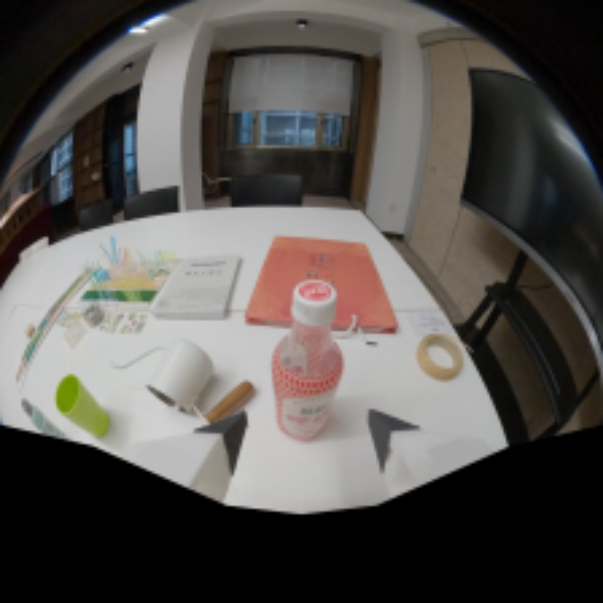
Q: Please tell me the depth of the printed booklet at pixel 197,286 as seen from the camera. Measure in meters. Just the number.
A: 0.499
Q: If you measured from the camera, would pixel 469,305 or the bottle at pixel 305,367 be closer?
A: bottle at pixel 305,367
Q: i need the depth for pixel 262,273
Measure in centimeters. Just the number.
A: 54.9
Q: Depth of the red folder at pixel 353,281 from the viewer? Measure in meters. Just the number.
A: 0.544
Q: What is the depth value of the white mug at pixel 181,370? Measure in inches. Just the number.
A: 10.6
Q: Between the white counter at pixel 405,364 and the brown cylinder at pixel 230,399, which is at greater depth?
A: white counter
